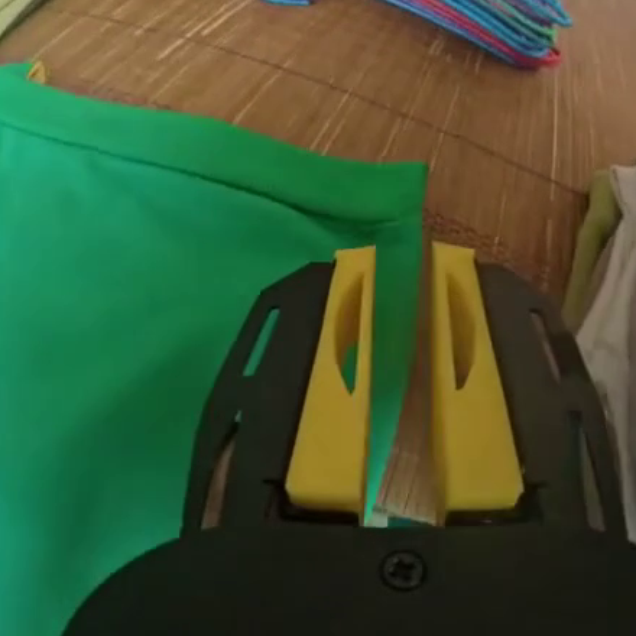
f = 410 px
### distance camera the spot at pixel [450, 58]
Tell me briefly.
About 357 mm.

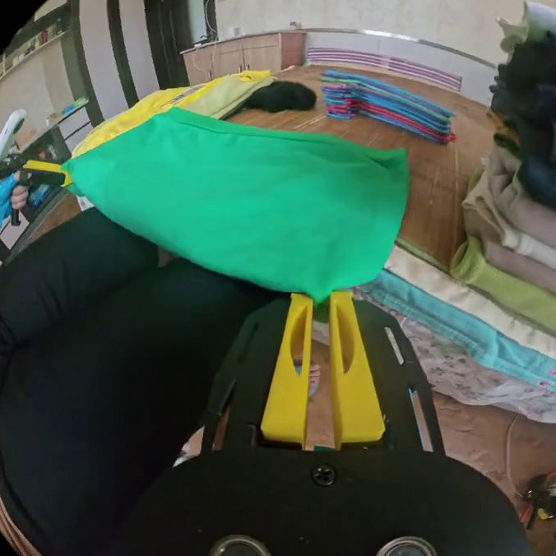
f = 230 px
### distance camera the spot at pixel [500, 265]
Tell me briefly.
About 182 mm.

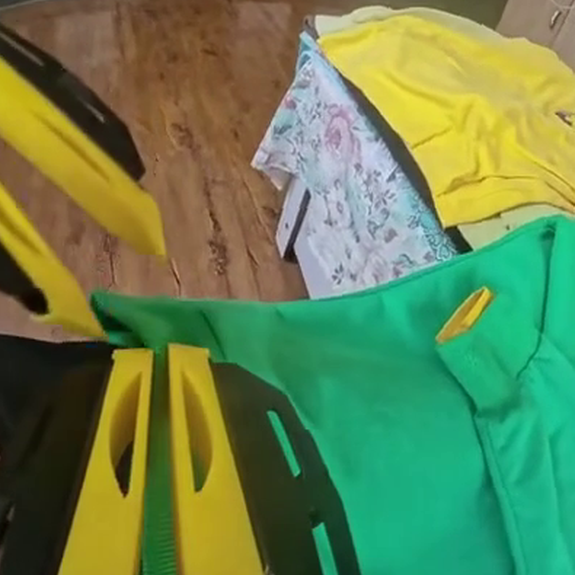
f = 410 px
### distance camera the spot at pixel [195, 223]
Tell me briefly.
About 1188 mm.

